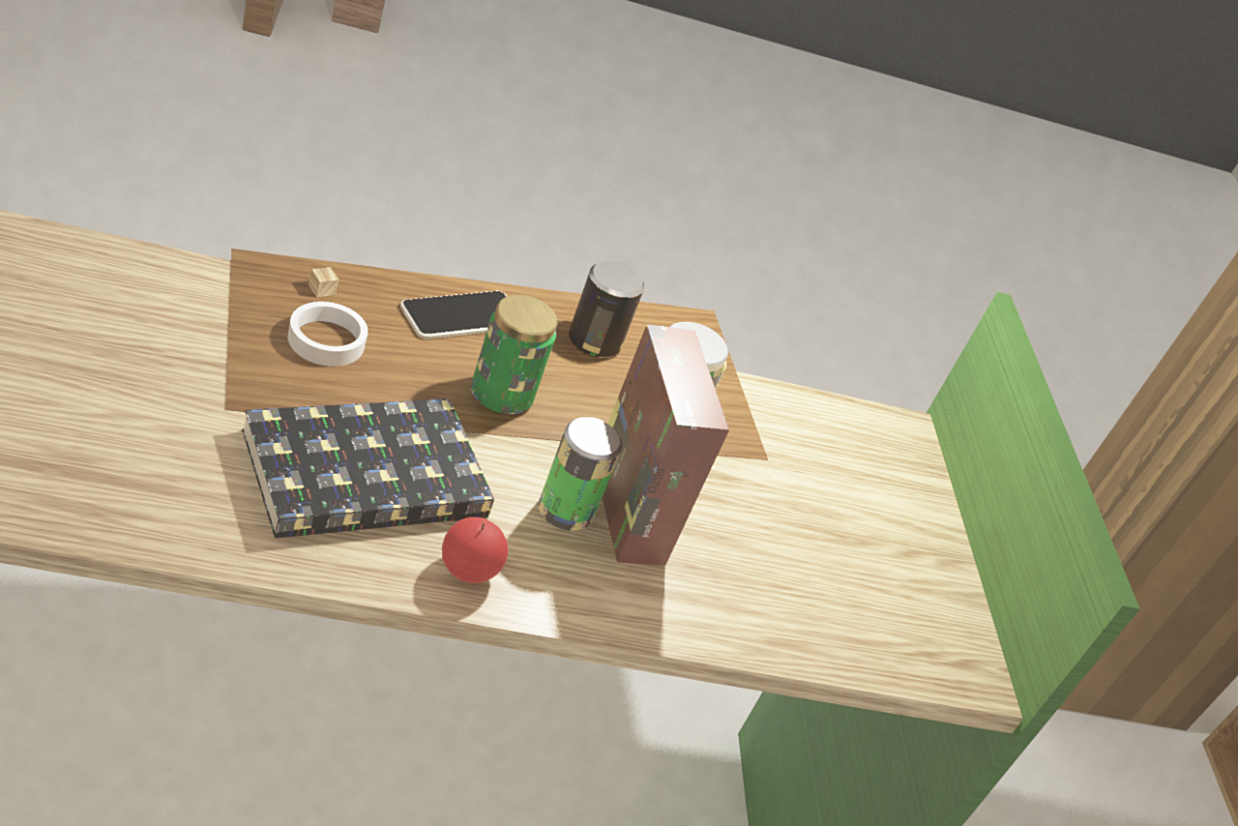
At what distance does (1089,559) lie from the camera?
1.482 m

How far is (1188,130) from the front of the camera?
196.35 inches

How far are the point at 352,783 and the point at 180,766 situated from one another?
259mm

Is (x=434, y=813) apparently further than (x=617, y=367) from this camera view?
Yes

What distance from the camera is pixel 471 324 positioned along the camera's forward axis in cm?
176.9

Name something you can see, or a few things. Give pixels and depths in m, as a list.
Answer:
- can (579, 474): 1.494 m

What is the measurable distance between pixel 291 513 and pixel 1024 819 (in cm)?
164.2

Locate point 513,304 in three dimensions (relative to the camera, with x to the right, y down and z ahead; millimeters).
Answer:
(-125, -128, 1619)

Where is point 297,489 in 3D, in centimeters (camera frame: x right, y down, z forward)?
(-33.6, 8.0, 144.0)

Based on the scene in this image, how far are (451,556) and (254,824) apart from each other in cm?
85.7

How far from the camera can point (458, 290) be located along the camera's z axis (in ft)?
5.999

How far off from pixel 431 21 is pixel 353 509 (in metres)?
2.978

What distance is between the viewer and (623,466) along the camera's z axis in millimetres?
1552

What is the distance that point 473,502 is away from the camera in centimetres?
150.5

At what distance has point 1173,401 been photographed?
2.405 metres

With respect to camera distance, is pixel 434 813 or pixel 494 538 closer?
pixel 494 538

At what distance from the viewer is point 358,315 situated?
1689 mm

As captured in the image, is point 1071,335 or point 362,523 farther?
point 1071,335
